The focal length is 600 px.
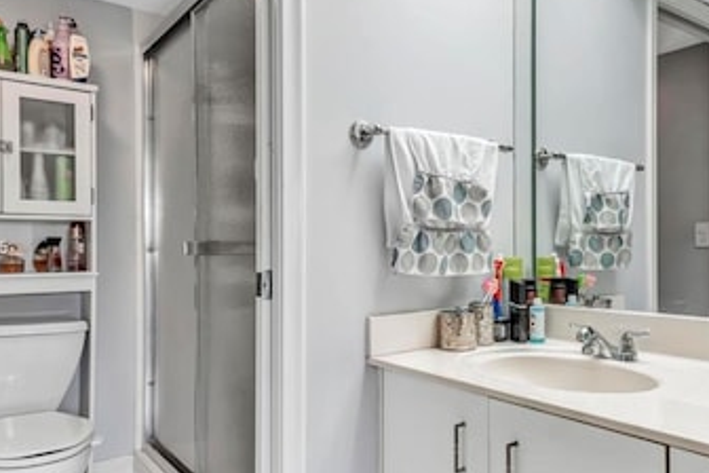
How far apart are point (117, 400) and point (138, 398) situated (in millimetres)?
83

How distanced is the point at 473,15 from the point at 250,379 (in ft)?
4.24

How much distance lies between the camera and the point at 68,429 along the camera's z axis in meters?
2.15

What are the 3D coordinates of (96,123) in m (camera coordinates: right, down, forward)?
(-1.04, -0.46, 2.57)

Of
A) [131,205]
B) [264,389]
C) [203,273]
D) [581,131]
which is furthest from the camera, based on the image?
[131,205]

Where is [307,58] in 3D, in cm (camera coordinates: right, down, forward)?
(-11, -42, 145)

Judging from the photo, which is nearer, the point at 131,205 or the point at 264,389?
the point at 264,389

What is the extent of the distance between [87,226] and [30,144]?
0.36m

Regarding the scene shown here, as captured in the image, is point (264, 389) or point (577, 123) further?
point (577, 123)

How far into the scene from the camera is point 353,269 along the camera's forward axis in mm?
1510

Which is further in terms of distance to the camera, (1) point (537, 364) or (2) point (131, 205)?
(2) point (131, 205)

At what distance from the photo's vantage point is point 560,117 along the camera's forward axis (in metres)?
1.81

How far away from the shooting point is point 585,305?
5.63 ft

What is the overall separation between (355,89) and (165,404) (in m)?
1.73

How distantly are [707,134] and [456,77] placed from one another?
2.27ft

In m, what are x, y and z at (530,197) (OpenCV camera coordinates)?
(0.57, -0.12, 1.87)

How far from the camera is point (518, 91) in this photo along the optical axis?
1849 millimetres

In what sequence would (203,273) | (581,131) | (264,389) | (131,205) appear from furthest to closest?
(131,205)
(203,273)
(581,131)
(264,389)

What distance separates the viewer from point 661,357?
1.44 m

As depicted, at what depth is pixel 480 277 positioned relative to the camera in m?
1.77

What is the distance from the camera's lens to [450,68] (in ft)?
5.56

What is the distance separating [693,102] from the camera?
1.51 m

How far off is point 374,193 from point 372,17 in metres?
0.45
